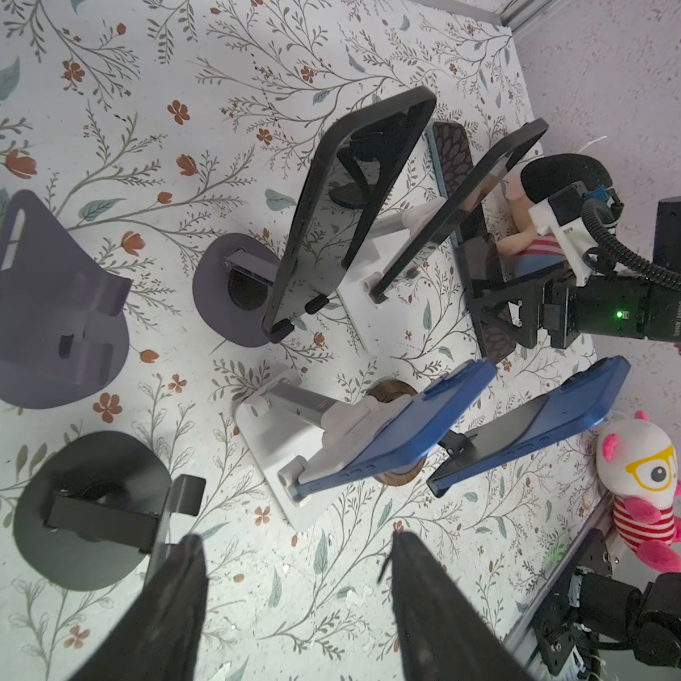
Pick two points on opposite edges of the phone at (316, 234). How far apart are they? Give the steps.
Actual size ~ 14.3 cm
Edges: (264, 332), (392, 96)
Apparent size = sqrt((392 - 264)**2 + (332 - 96)**2) = 268 px
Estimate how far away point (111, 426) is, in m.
0.246
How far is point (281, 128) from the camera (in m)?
0.346
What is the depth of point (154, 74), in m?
0.288
